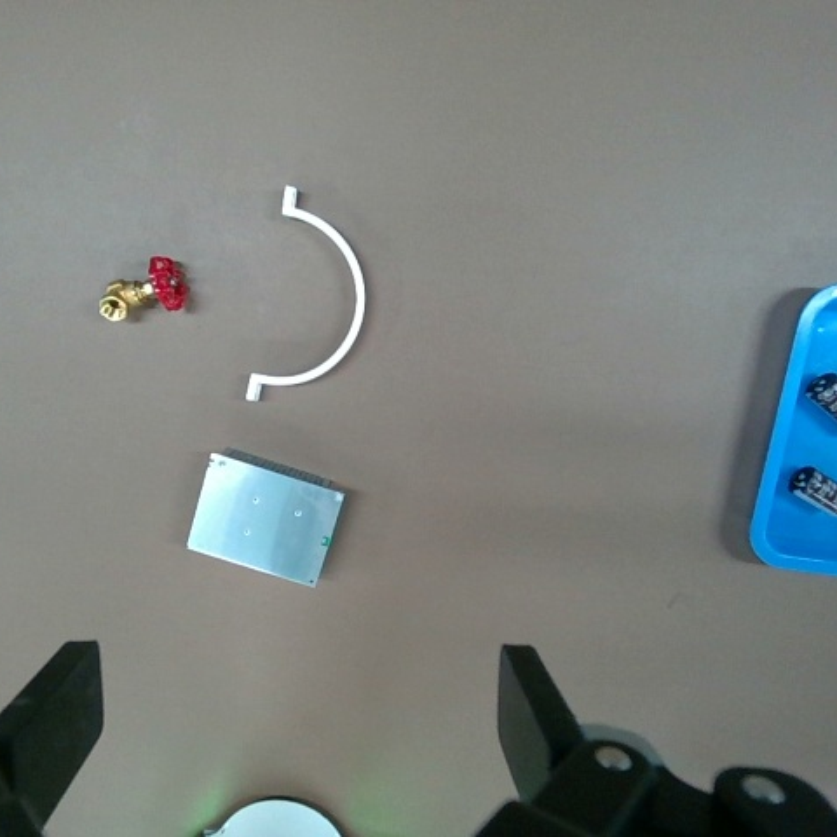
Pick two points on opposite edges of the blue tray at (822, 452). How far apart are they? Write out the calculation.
True size ≈ 25.6 cm
Endpoints: (822, 292), (822, 572)
Size in the image = 572 - 292 = 280 px
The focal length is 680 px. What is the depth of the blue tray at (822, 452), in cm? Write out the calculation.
Distance = focal length * true size / size in the image = 680 * 25.6 / 280 = 62.2 cm
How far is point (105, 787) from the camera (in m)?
0.736
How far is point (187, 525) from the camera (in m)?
0.683
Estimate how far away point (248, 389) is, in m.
0.656
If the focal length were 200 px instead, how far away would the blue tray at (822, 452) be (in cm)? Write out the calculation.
Distance = focal length * true size / size in the image = 200 * 25.6 / 280 = 18.3 cm
